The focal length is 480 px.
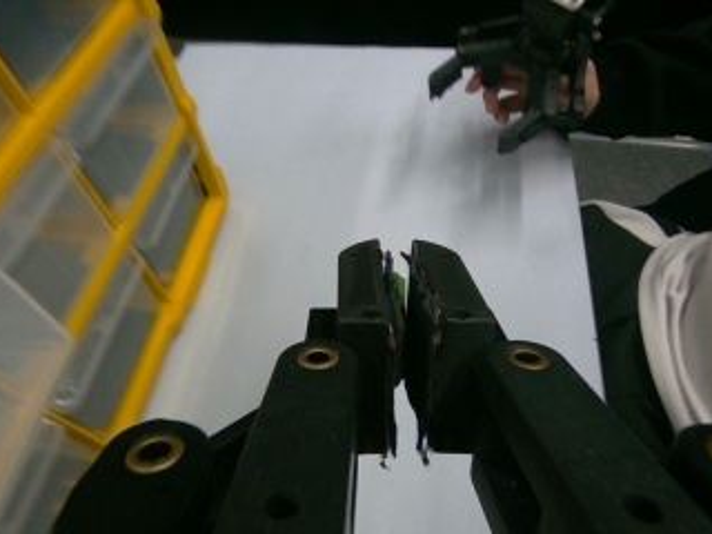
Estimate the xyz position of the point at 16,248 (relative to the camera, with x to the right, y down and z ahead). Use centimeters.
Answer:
(-17.2, -1.0, 24.1)

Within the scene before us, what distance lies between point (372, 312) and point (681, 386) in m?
0.42

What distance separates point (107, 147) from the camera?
11.85 inches

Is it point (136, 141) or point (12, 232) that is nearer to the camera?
point (12, 232)

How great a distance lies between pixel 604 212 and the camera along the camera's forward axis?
1.684 feet

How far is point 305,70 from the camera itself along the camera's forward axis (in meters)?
0.63

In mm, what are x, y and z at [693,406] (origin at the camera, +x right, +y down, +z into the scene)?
(267, 110, 383)

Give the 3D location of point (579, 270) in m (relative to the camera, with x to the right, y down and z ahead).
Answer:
(0.198, 0.003, 0.429)

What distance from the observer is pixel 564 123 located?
1.323 ft

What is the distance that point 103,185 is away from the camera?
11.91 inches

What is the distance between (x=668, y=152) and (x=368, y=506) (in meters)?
1.48

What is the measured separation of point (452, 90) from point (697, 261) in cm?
32.0

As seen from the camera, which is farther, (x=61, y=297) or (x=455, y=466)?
(x=455, y=466)

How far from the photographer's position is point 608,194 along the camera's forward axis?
1.31 metres

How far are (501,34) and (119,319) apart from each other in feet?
1.29

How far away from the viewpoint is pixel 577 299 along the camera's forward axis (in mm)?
413

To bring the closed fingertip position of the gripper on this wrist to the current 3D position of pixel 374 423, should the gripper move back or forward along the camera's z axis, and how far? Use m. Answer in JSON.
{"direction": "back", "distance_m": 0.031}

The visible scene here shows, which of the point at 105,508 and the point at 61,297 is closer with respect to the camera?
the point at 105,508

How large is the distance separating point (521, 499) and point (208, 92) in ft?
2.09

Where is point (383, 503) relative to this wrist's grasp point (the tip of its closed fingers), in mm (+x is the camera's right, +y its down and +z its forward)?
(11, 154, 215)

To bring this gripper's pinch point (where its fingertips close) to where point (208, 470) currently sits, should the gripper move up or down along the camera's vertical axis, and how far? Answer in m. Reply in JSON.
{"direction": "down", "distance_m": 0.017}

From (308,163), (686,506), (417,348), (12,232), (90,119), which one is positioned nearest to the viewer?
(686,506)

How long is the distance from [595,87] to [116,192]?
16.69 inches

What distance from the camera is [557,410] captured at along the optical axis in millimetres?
61

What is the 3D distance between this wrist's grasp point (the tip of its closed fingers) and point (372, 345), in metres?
0.03

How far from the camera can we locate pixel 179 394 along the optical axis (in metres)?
0.38

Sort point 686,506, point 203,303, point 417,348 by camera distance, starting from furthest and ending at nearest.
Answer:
1. point 203,303
2. point 417,348
3. point 686,506
